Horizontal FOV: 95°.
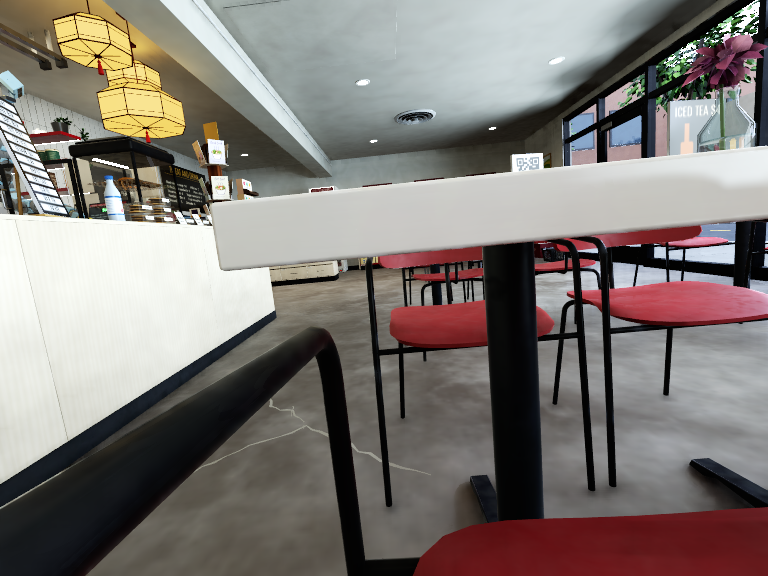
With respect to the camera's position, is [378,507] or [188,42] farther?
[188,42]

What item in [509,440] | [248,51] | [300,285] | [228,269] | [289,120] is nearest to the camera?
[228,269]

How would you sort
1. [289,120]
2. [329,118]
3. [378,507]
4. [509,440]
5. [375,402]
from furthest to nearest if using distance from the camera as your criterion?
[329,118] > [289,120] > [375,402] > [378,507] > [509,440]

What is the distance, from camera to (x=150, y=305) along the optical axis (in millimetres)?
1839

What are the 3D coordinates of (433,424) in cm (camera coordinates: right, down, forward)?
(18.9, 52.0, 135.2)

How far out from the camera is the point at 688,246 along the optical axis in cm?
261.1

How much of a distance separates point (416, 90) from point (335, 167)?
3.94m

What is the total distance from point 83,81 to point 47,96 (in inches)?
25.68

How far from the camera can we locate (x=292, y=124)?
5.04 m

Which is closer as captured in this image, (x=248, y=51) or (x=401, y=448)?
(x=401, y=448)

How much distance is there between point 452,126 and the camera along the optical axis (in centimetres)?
657.2

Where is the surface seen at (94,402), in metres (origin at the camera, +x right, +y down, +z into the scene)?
(-1.187, 0.470, 1.456)

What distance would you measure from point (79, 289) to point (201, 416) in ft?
5.87

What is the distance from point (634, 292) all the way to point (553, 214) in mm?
1238

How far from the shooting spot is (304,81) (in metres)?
4.18

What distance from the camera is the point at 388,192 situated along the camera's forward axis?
20.0 centimetres

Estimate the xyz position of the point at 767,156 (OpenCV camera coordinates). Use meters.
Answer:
(0.209, -0.072, 0.193)

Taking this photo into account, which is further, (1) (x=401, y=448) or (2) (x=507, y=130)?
(2) (x=507, y=130)

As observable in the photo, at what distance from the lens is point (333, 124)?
5.81 metres

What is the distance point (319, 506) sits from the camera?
988 millimetres

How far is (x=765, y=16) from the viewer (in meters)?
2.98

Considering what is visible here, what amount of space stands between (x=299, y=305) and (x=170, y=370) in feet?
7.89

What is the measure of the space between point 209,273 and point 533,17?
3.68 m
